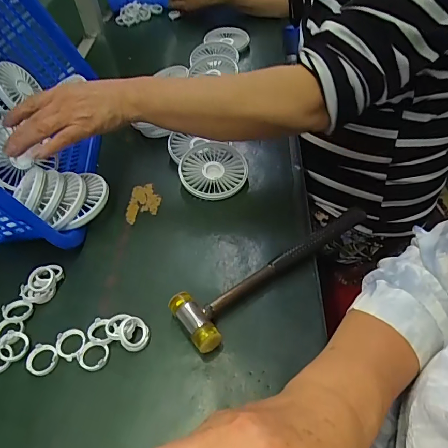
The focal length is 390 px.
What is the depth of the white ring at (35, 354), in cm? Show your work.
Edges: (26, 359), (58, 359)
Actual size ≈ 3.0 cm
Apparent size = 58 - 26 = 32 px
Depth = focal length × actual size / apparent size = 390 × 3.0 / 32 = 36.6 cm
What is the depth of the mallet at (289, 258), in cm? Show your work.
Edges: (185, 329), (359, 209)
Actual size ≈ 22.6 cm
Apparent size = √((359 - 185)² + (329 - 209)²) = 211 px
Depth = focal length × actual size / apparent size = 390 × 22.6 / 211 = 41.8 cm
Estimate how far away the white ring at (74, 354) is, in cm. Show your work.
Edges: (70, 329), (70, 361)
Actual size ≈ 3.1 cm
Apparent size = 361 - 329 = 32 px
Depth = focal length × actual size / apparent size = 390 × 3.1 / 32 = 37.8 cm
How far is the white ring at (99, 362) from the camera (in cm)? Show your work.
Edges: (77, 356), (108, 356)
Actual size ≈ 2.9 cm
Apparent size = 108 - 77 = 31 px
Depth = focal length × actual size / apparent size = 390 × 2.9 / 31 = 36.5 cm
